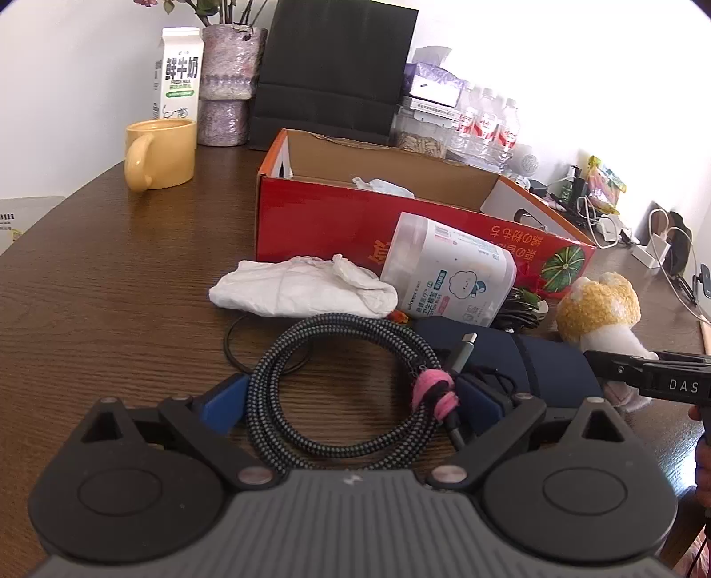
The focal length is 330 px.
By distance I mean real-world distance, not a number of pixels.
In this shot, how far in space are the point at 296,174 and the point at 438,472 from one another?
1.379 feet

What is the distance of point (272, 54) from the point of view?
45.4 cm

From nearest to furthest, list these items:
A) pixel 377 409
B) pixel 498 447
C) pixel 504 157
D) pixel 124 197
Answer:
pixel 498 447 → pixel 377 409 → pixel 124 197 → pixel 504 157

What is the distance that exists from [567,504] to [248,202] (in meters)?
0.367

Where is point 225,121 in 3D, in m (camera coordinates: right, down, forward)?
(-0.236, -0.323, 0.516)

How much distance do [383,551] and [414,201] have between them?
0.217m

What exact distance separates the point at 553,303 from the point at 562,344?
0.122m

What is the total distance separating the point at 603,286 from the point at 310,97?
0.532 metres

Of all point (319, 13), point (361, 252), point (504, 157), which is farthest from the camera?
point (504, 157)

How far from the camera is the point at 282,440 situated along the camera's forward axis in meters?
0.134

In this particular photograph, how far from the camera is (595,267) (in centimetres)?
44.6

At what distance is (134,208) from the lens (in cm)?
29.2

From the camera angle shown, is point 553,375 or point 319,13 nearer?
point 553,375

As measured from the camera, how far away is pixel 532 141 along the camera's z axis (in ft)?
2.265

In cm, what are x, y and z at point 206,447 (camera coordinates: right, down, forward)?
(-3.5, 3.5, 6.7)

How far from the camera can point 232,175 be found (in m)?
0.412

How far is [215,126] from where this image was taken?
516 millimetres

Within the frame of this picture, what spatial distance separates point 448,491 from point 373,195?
195 mm

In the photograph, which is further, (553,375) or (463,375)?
(553,375)

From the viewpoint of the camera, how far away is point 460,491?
0.182ft

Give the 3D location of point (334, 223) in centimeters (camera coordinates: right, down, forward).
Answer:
(-1.3, -5.2, 23.0)

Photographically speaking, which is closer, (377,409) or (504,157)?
(377,409)

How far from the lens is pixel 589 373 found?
0.175 m
